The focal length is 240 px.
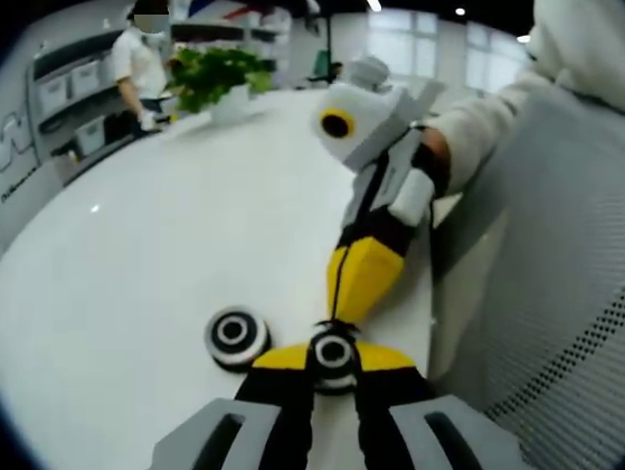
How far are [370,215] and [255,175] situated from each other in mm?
260

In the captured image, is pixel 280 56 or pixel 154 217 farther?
pixel 280 56

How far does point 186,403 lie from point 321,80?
2.076 m

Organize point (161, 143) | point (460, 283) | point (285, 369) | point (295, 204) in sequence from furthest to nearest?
1. point (161, 143)
2. point (295, 204)
3. point (460, 283)
4. point (285, 369)

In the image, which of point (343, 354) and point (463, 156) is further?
point (463, 156)

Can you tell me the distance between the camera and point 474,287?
154mm

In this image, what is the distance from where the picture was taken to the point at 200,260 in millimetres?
214

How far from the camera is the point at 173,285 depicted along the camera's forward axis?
0.189 meters

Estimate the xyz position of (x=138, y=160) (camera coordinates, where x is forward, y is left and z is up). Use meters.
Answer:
(0.545, 0.526, 0.218)

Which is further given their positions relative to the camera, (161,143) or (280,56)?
(280,56)

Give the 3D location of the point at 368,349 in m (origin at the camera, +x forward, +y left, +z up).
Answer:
(0.103, -0.026, -0.055)

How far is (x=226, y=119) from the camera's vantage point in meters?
0.688

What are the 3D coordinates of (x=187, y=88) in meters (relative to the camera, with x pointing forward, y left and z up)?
(0.576, 0.408, 0.460)

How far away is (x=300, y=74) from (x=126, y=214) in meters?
5.141

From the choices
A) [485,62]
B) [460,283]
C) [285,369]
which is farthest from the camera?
[485,62]

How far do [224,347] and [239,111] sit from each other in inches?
30.34

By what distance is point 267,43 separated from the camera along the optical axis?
118.40 inches

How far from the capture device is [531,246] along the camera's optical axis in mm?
109

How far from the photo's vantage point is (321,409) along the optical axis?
4.40 inches

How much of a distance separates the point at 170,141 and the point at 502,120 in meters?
0.860

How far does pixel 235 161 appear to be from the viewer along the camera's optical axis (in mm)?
412

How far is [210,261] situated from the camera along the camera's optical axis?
0.697 ft

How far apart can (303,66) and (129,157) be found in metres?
4.766
